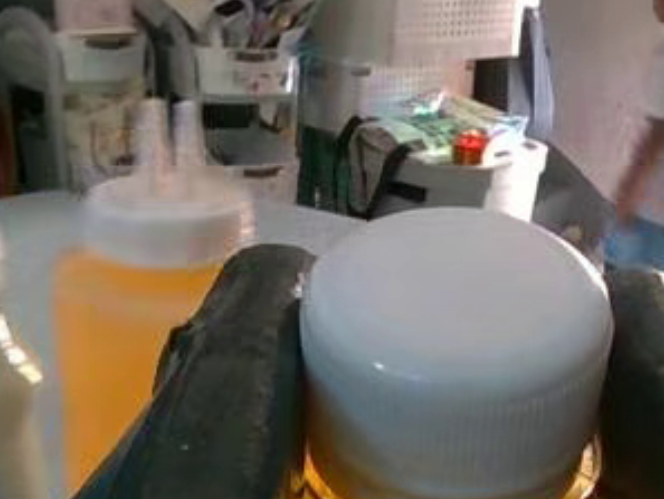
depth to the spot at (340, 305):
3 in
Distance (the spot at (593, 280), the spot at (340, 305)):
1 in
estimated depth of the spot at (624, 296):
3 in
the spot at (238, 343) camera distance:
3 in
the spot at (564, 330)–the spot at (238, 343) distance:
1 in
